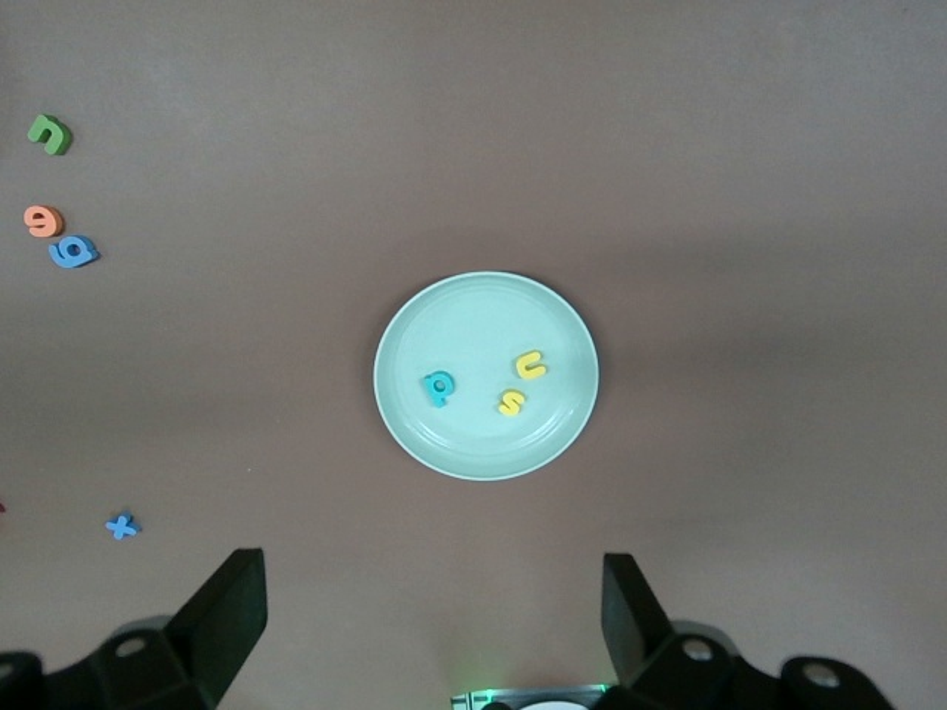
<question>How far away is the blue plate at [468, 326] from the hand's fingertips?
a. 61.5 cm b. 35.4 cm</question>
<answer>b. 35.4 cm</answer>
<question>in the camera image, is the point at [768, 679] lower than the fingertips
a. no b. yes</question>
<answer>b. yes</answer>
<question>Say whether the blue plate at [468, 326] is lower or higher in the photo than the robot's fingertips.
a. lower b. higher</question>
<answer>b. higher</answer>
